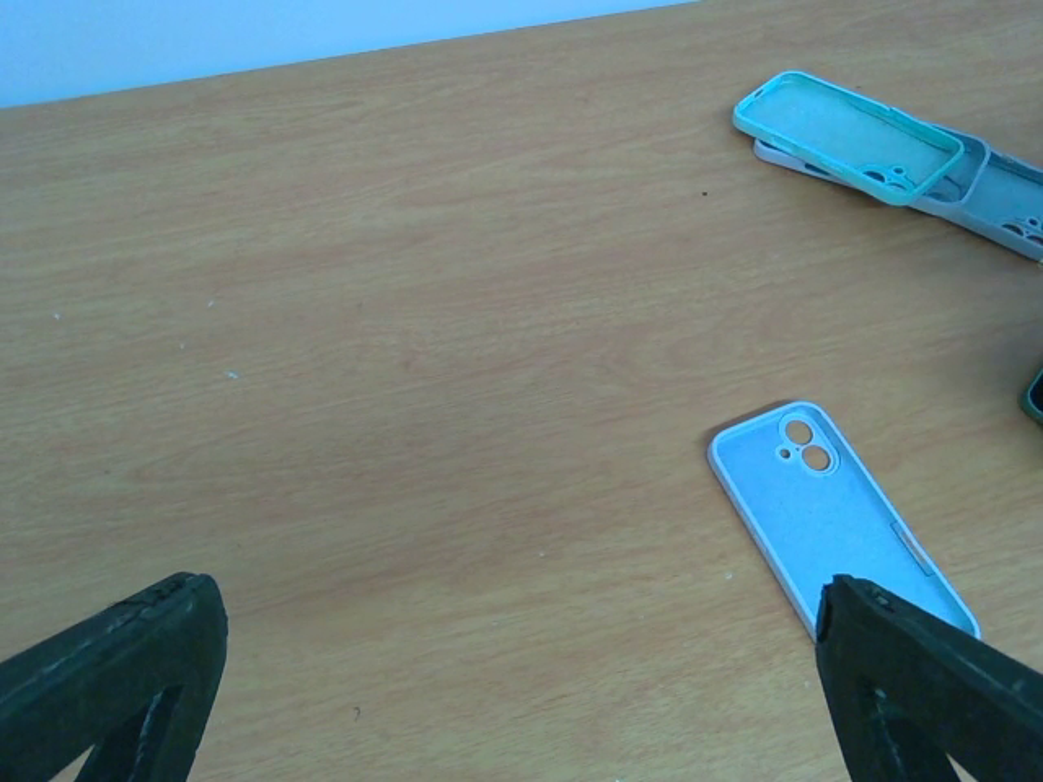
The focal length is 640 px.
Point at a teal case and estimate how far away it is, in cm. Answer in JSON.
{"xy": [848, 134], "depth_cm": 46.7}
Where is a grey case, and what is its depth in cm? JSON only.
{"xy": [994, 188], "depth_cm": 46.3}
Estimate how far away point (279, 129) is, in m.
0.506
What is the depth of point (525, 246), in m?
0.446
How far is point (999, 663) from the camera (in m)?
0.067
